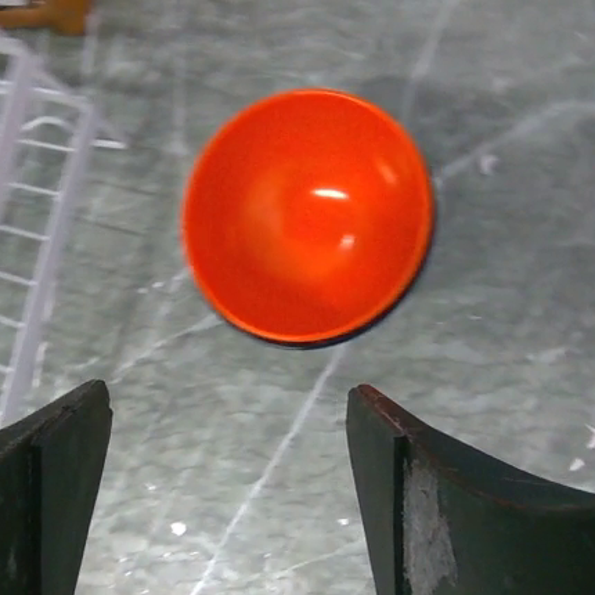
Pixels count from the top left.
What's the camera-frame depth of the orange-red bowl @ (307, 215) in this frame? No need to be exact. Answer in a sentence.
Seen from the camera, the orange-red bowl @ (307, 215) lies at a depth of 27 cm.
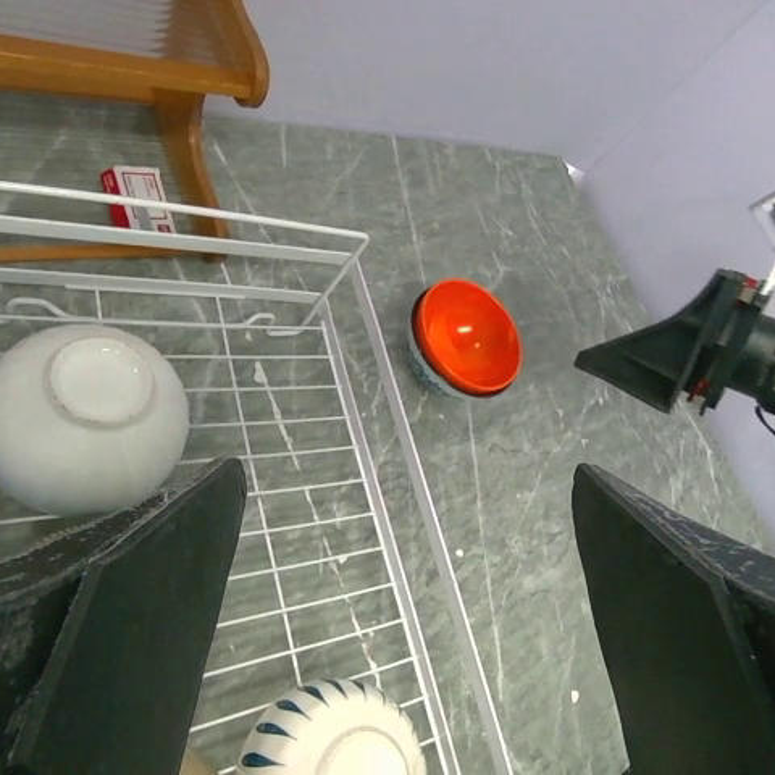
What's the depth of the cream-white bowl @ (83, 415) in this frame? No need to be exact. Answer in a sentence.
Seen from the camera, the cream-white bowl @ (83, 415) lies at a depth of 33 cm.
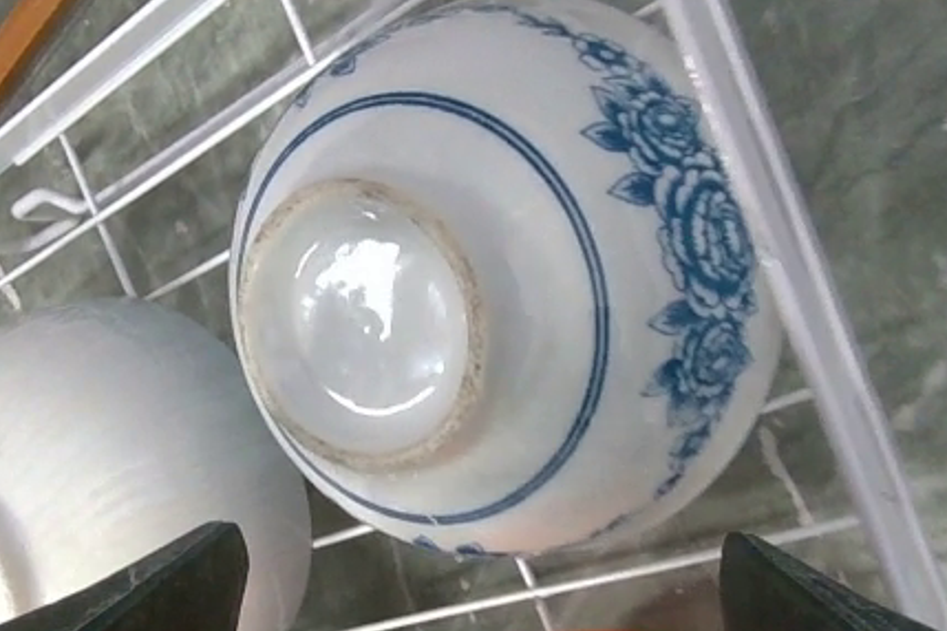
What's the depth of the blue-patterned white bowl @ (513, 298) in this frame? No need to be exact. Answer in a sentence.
Seen from the camera, the blue-patterned white bowl @ (513, 298) lies at a depth of 13 cm.
